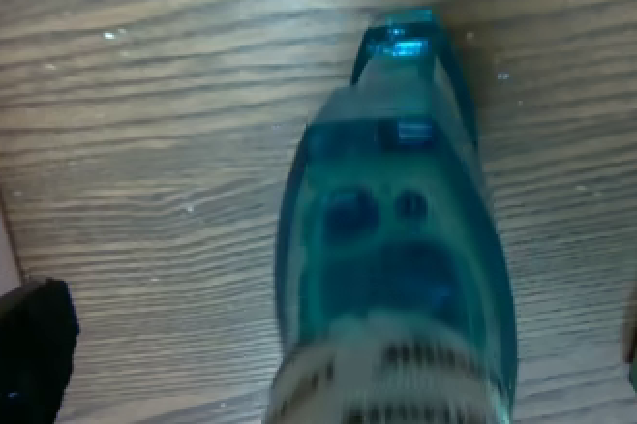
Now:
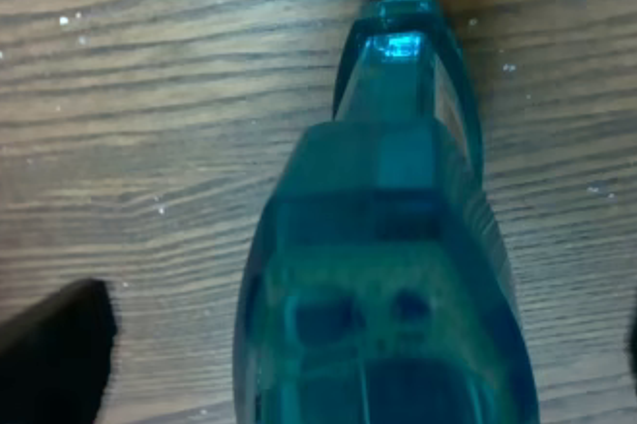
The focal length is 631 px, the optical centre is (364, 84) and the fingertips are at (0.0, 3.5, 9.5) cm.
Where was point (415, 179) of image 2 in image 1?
[415, 109]
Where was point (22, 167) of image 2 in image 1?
[65, 169]
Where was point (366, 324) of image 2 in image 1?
[379, 217]
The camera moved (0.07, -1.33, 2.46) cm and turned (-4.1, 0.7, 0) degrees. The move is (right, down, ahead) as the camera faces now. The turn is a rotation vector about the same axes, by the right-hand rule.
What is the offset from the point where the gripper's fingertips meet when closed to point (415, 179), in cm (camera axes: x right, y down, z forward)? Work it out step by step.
Match in image 1: (415, 109)
Lens distortion: small
With the camera's turn undone = (415, 109) rotated by (4.1, -0.7, 0) degrees = (407, 64)
Shift in y = 64 − 179 = -115 px
Pixels from centre = 64 − 84 = -20 px
Depth = (focal length × move down − pixels from centre × move ahead) / shift = (631 × (-1.33) − (-20) × 2.46) / (-115) = (-839.23 − (-49.2)) / (-115) = -790.03 / (-115) = 6.9 cm
Right of the camera = (x − centre x) × depth / focal length = (415 − 364) × 6.9 / 631 = 0.6 cm
Down from the camera = (y − centre y) × depth / focal length = (179 − 84) × 6.9 / 631 = 1.0 cm
Offset = (right, down, depth) − fingertips = (0.6, 1.0, 6.9) − (0.0, 3.5, 9.5) = (0.6, -2.5, -2.6) cm
Would the fingertips close on that exact spot? no
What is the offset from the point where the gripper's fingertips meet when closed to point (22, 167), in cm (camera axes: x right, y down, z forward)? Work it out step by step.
Match in image 1: (65, 169)
Lens distortion: small
With the camera's turn undone = (65, 169) rotated by (4.1, -0.7, 0) degrees = (58, 124)
Shift in y = 124 − 167 = -43 px
Pixels from centre = 124 − 84 = 40 px
Depth = (focal length × move down − pixels from centre × move ahead) / shift = (631 × (-1.33) − 40 × 2.46) / (-43) = (-839.23 − 98.4) / (-43) = -937.63 / (-43) = 21.8 cm
Right of the camera = (x − centre x) × depth / focal length = (22 − 364) × 21.8 / 631 = -11.8 cm
Down from the camera = (y − centre y) × depth / focal length = (167 − 84) × 21.8 / 631 = 2.9 cm
Offset = (right, down, depth) − fingertips = (-11.8, 2.9, 21.8) − (0.0, 3.5, 9.5) = (-11.8, -0.6, 12.3) cm
Would the fingertips close on that exact spot? no
